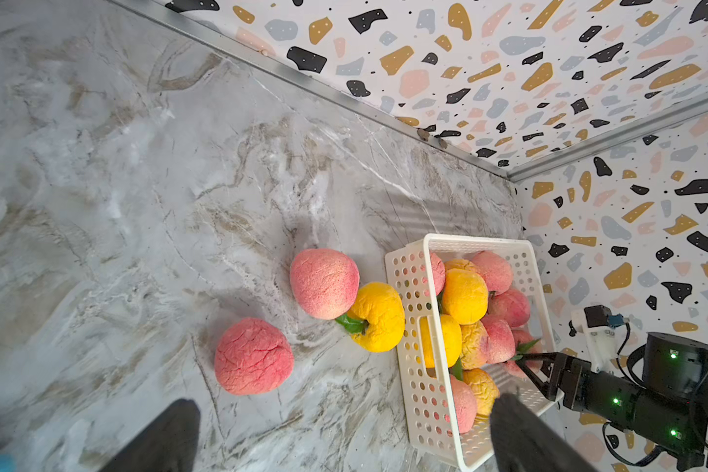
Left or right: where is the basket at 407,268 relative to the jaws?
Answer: Right.
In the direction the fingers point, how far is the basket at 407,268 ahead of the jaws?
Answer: 297 mm.
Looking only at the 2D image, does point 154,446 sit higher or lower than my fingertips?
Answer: Lower.
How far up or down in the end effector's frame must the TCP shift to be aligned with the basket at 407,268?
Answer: 152 mm down.
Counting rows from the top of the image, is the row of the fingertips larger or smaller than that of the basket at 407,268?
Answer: Larger.
